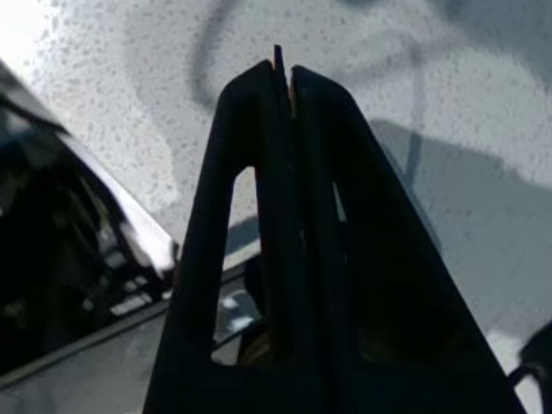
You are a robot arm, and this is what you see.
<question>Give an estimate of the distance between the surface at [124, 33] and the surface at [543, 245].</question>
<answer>258 millimetres</answer>
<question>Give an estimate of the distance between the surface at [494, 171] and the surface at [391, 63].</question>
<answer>84 millimetres</answer>
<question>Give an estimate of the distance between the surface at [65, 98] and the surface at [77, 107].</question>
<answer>8 millimetres</answer>
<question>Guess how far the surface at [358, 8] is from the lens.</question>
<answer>452 millimetres</answer>
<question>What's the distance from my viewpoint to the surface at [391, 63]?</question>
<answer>462 millimetres</answer>
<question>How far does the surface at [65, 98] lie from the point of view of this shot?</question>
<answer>454 millimetres</answer>
